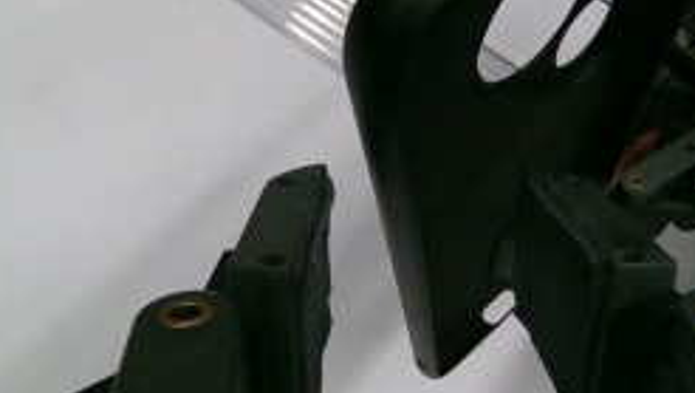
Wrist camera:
Which of the point at (272, 227) and the point at (63, 202) is the camera farther from?
the point at (63, 202)
Estimate the distance from the camera to the point at (357, 329).
roughly 0.279 metres
What's the camera's distance to the point at (97, 60)?
roughly 0.331 metres
Order the point at (94, 26) and the point at (396, 346) by distance to the camera: which is closest?
the point at (396, 346)
the depth at the point at (137, 202)?
roughly 0.291 metres
How far is the point at (357, 329) from the point at (97, 60)?
roughly 0.196 metres
